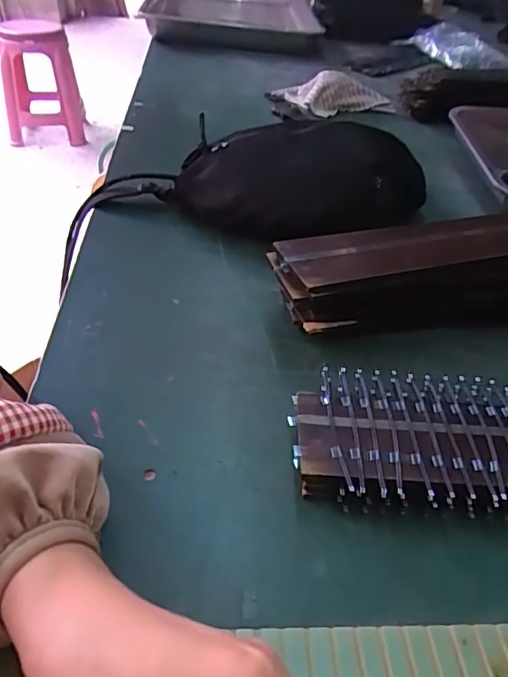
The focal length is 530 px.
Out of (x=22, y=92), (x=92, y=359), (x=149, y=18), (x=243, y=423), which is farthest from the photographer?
(x=22, y=92)

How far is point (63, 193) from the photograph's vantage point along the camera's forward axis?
2.141 metres

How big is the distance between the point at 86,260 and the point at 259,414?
0.235m

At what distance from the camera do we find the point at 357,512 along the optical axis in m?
0.310

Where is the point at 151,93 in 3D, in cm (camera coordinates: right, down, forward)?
(-15.8, -37.7, 81.5)

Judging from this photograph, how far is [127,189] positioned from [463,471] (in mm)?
430

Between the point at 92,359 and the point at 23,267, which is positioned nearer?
the point at 92,359

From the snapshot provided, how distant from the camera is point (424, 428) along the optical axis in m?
0.337

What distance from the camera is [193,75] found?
3.085ft

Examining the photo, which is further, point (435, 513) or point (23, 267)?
point (23, 267)

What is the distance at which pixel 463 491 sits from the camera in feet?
1.005

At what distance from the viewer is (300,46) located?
1083 mm

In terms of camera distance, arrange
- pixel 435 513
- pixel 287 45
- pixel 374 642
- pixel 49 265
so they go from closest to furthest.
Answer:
pixel 374 642
pixel 435 513
pixel 287 45
pixel 49 265

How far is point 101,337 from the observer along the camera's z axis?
413mm

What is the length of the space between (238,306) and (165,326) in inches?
2.66

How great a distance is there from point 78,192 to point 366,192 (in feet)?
5.754

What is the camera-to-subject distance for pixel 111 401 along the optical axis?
14.42 inches

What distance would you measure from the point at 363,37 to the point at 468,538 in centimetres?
109.7

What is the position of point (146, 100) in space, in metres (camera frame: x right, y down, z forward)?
(-0.166, -0.367, 0.817)

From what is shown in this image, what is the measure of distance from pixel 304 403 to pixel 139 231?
0.283 metres

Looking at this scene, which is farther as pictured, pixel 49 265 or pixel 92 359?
pixel 49 265

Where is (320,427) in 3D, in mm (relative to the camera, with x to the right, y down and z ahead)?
(41, 56, 332)

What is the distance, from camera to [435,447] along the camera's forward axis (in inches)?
12.78
